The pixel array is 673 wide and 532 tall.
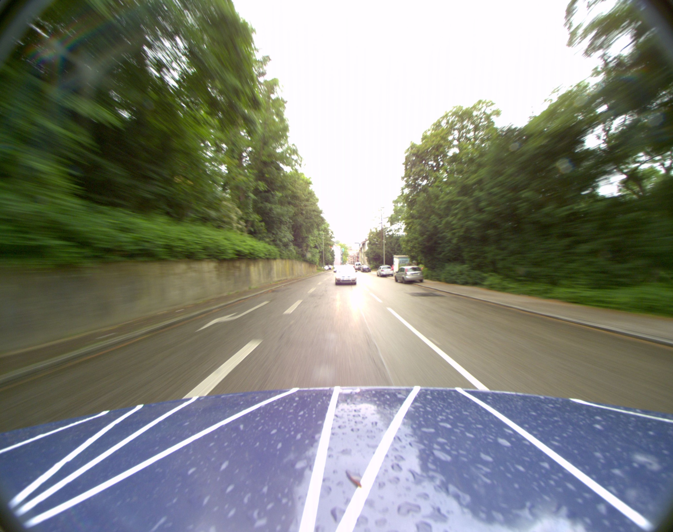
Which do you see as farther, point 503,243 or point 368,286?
point 368,286

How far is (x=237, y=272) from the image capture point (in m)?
14.1

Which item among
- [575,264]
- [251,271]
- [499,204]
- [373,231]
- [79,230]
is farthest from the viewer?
[373,231]

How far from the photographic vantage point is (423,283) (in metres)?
19.5

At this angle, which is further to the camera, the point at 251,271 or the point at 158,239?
the point at 251,271

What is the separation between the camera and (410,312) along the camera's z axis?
323 inches

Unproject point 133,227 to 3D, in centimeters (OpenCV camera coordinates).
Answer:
(-606, -121, 701)

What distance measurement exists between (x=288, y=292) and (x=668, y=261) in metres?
15.0

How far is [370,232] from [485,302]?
54636 millimetres

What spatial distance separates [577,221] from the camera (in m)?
8.22

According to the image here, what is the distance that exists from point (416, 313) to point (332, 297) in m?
5.20

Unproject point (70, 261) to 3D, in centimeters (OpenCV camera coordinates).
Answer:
(-627, -17, 555)

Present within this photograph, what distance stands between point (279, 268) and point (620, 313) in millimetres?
21633

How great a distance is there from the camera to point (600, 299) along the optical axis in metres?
7.41

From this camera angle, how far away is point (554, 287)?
9.45m

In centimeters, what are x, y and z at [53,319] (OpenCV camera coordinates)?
(-614, 109, 510)

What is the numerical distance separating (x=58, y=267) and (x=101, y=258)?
1066mm

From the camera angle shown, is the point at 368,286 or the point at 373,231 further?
the point at 373,231

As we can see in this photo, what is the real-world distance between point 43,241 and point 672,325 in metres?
14.2

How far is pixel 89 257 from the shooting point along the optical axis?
579 cm

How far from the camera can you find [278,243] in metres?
22.3

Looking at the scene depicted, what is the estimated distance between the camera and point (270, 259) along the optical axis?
2052 cm

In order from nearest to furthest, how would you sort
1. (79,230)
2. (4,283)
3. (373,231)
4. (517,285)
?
(4,283)
(79,230)
(517,285)
(373,231)
